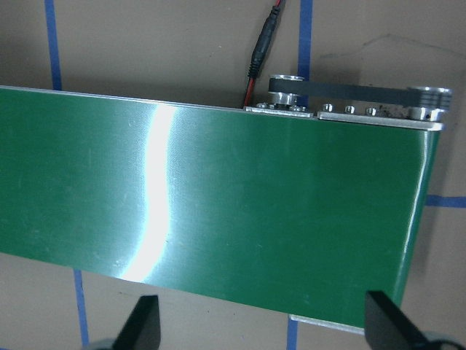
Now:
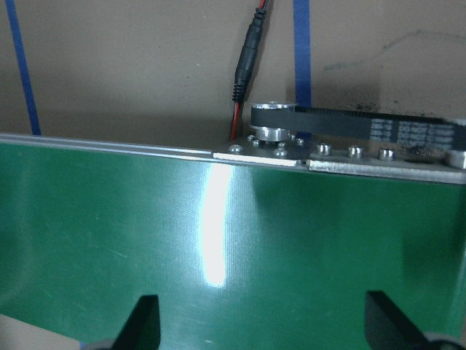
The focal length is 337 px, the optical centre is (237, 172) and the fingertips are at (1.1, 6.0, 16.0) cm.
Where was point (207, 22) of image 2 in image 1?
[230, 13]
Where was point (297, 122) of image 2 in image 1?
[308, 89]
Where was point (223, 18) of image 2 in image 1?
[245, 11]
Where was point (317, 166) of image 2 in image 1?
[325, 116]
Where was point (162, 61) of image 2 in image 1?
[188, 41]
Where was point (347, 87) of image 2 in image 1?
[336, 71]
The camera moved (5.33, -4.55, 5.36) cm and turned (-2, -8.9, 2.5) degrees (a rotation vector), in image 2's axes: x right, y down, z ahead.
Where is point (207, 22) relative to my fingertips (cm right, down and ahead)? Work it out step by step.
In image 1: (230, 13)
Lens distortion: small
Without the rotation = (230, 13) rotated by (2, 8.9, -2.5) degrees = (276, -4)
Disparity in x = 276 - 207 = 69 px
Pixels from centre = 276 - 237 = 39 px
Depth = (focal length * move right - pixels from centre * move ahead) / disparity = (337 * 5.33 - 39 * 5.36) / 69 = (1796.21 - 209.04) / 69 = 1587.17 / 69 = 23.0 cm
Right of the camera = (x - centre x) * depth / focal length = (207 - 237) * 23.0 / 337 = -2.0 cm
Down from the camera = (y - centre y) * depth / focal length = (22 - 172) * 23.0 / 337 = -10.2 cm
Offset = (right, down, depth) - fingertips = (-2.0, -10.2, 23.0) - (1.1, 6.0, 16.0) = (-3.1, -16.2, 7.0) cm
Would closing now pinch that exact spot? no
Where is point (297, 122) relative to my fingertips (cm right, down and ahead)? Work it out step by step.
In image 1: (308, 89)
Lens distortion: small
Without the rotation = (308, 89) rotated by (2, 8.9, -2.5) degrees = (362, 68)
Disparity in x = 362 - 297 = 65 px
Pixels from centre = 362 - 237 = 125 px
Depth = (focal length * move right - pixels from centre * move ahead) / disparity = (337 * 5.33 - 125 * 5.36) / 65 = (1796.21 - 670) / 65 = 1126.21 / 65 = 17.3 cm
Right of the camera = (x - centre x) * depth / focal length = (297 - 237) * 17.3 / 337 = 3.1 cm
Down from the camera = (y - centre y) * depth / focal length = (122 - 172) * 17.3 / 337 = -2.6 cm
Offset = (right, down, depth) - fingertips = (3.1, -2.6, 17.3) - (1.1, 6.0, 16.0) = (2.0, -8.6, 1.3) cm
Would closing now pinch that exact spot? no
